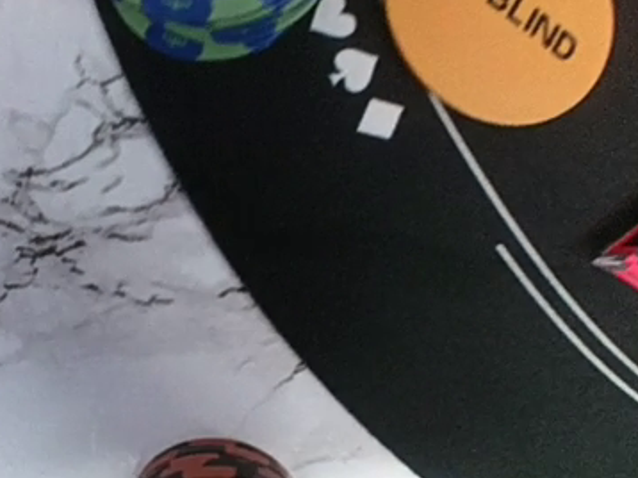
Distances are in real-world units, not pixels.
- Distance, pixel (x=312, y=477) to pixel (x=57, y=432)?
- 5.9cm.
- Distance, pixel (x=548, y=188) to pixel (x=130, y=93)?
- 8.6cm.
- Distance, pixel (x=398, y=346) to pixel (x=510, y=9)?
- 7.1cm.
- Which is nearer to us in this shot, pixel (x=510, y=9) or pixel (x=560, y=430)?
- Pixel (x=510, y=9).
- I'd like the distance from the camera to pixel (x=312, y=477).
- 12.9cm.
